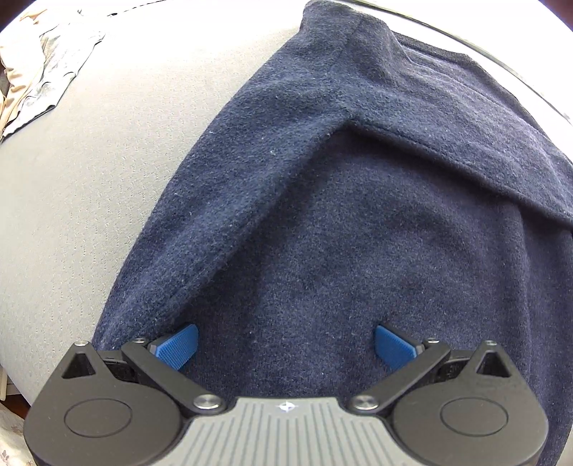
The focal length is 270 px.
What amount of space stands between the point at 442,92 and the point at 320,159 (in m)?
0.161

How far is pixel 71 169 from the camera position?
19.1 centimetres

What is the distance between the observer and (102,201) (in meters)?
0.177

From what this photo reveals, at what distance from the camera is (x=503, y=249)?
15.2cm

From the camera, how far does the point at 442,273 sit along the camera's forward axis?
5.95 inches

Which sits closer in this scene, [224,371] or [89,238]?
[224,371]

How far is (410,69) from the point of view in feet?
0.642

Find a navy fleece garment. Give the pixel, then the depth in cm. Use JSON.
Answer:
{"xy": [322, 222], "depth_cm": 14.9}

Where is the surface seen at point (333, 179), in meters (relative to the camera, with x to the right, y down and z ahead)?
(0.029, -0.050, 0.156)

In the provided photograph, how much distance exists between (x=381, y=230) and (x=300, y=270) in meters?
0.054

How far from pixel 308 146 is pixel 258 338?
0.107 metres

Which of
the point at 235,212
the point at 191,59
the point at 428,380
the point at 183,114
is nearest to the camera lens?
the point at 428,380

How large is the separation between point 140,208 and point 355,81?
18.9 centimetres

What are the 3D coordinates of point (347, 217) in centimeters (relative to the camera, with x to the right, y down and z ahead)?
(3.5, -2.6, 15.0)

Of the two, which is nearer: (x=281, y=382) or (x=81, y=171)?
(x=281, y=382)

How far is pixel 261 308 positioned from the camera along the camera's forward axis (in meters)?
0.136

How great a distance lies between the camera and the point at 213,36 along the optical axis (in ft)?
0.819

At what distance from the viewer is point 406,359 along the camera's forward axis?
9.8 centimetres
